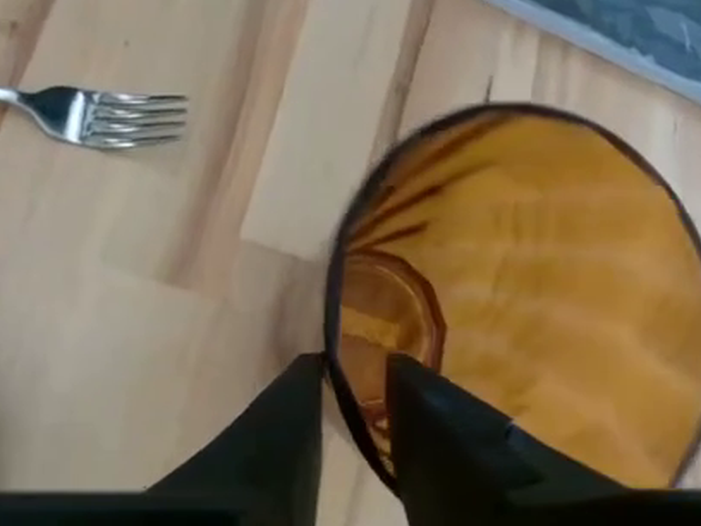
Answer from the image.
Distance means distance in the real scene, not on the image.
Operator: Quick check: how far is the spot at pixel [105, 332] from the spot at pixel [98, 360]?
Robot: 10 millimeters
Operator: Would you say the spot at pixel [98, 360] sits under 300 millimeters away from the camera?
Robot: yes
Operator: What depth does the camera see the spot at pixel [373, 511] at?
Robot: 210 millimeters
Operator: Please tell me the depth of the spot at pixel [138, 191] as seen from the camera.
Robot: 204 millimeters
Operator: Hey, which is nearer the camera, the spot at pixel [195, 21] or the spot at pixel [6, 220]?
Robot: the spot at pixel [6, 220]
Operator: How far back from the lens is the spot at pixel [105, 332]?
Robot: 190 millimeters
Operator: Determine whether the spot at pixel [265, 372] is positioned at a distance of less than 400 millimeters from the camera.
Robot: yes
Operator: The spot at pixel [195, 21] to the spot at pixel [138, 191], how far?
Robot: 77 millimeters
